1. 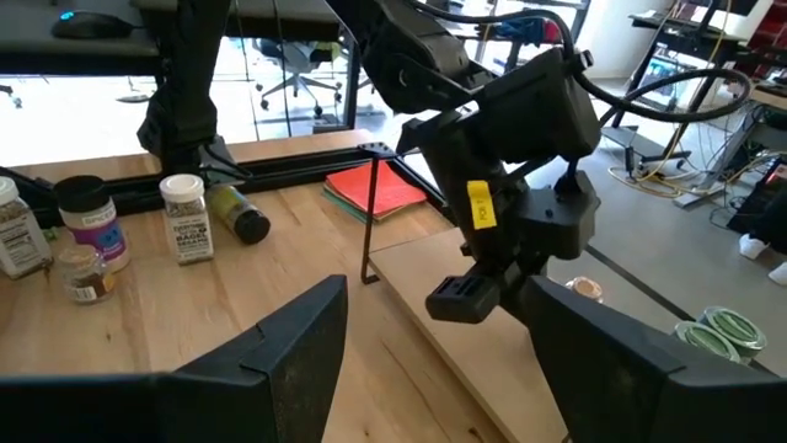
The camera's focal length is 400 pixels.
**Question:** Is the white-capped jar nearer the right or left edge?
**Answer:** left

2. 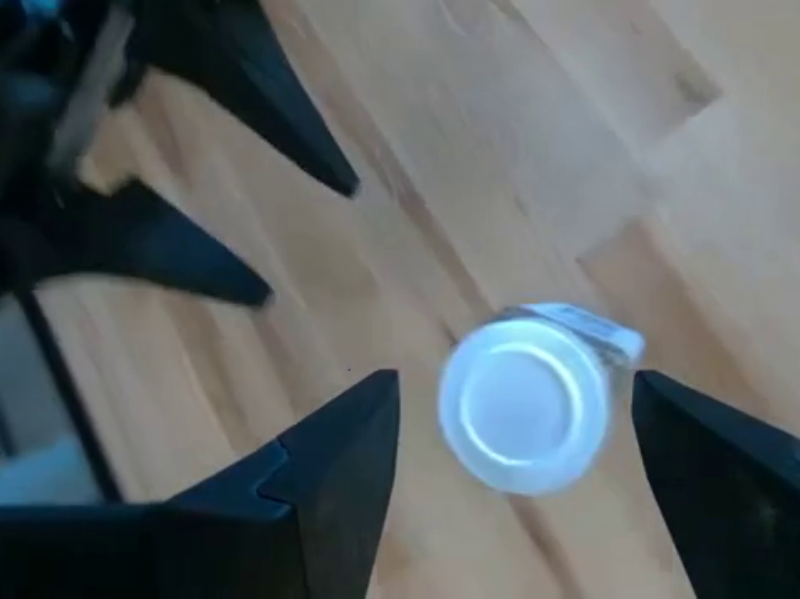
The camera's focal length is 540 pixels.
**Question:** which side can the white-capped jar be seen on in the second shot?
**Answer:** right

